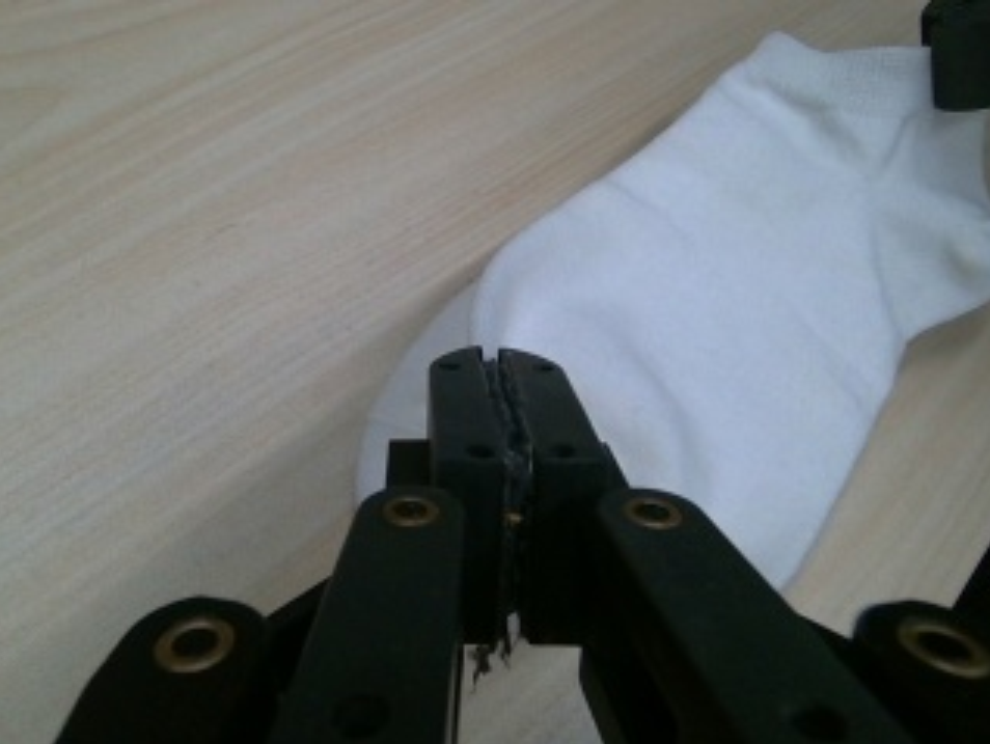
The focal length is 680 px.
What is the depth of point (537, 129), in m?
0.200
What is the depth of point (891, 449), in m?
0.175
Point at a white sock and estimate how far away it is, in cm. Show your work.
Location: (726, 284)
Opposite edges: (558, 209), (864, 434)
Apparent span = √((864 - 558)² + (434 - 209)²) = 380 px
True span ≈ 8.0 cm
Distance = focal length × true span / apparent span = 680 × 8.0 / 380 = 14.3 cm
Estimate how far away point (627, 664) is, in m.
0.067
